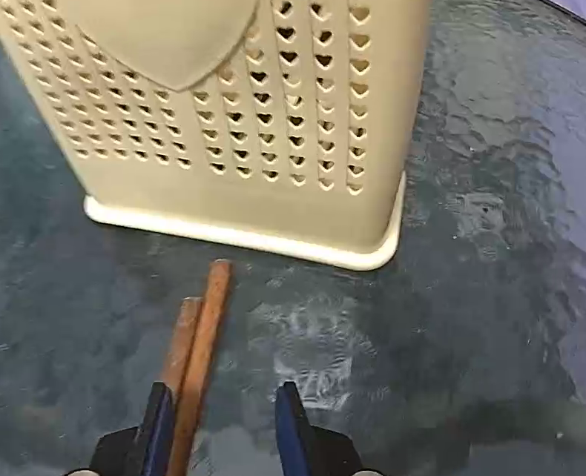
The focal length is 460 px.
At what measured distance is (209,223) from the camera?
175 millimetres

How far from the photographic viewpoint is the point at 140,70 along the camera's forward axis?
0.391ft

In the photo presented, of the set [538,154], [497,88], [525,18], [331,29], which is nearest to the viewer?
[331,29]

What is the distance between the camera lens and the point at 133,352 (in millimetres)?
150

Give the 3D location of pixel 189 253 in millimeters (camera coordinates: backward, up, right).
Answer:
(-177, -6, -41)

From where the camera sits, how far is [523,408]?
0.133m

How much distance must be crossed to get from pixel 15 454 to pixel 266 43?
0.504ft

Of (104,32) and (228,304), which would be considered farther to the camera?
(228,304)

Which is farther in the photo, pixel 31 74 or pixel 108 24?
pixel 31 74

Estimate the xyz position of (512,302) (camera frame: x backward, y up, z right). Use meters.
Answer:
(-0.159, -0.022, 0.084)

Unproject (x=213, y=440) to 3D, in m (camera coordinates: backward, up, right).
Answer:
(-0.130, -0.063, -0.024)

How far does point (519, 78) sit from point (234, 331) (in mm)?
245

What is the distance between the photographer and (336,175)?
13.8 centimetres

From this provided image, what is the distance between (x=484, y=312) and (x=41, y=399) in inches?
6.48

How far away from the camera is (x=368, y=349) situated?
150 mm

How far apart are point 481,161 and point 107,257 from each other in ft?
0.584

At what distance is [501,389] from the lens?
0.451ft

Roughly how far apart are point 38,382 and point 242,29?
5.42 inches

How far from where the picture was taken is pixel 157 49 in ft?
0.369

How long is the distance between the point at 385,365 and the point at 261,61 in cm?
10.1

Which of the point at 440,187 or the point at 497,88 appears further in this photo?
the point at 497,88

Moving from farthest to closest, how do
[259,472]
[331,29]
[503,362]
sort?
[503,362] → [259,472] → [331,29]

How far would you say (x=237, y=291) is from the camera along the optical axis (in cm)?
16.5
